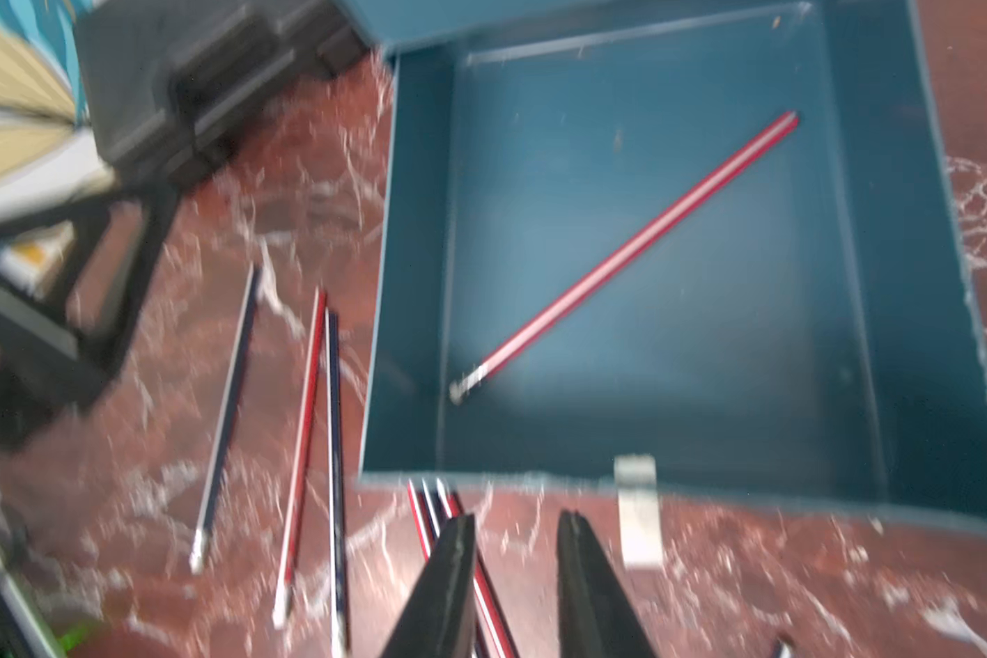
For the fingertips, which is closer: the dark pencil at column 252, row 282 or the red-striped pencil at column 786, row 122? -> the red-striped pencil
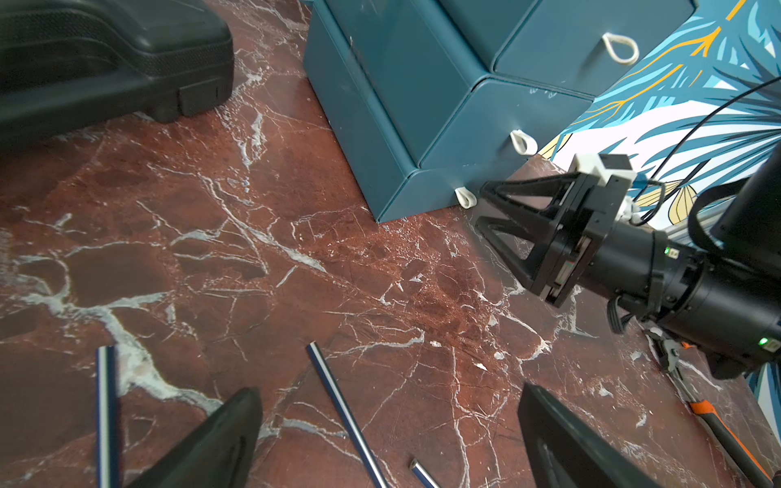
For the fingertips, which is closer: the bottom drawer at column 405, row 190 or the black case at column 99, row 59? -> the bottom drawer
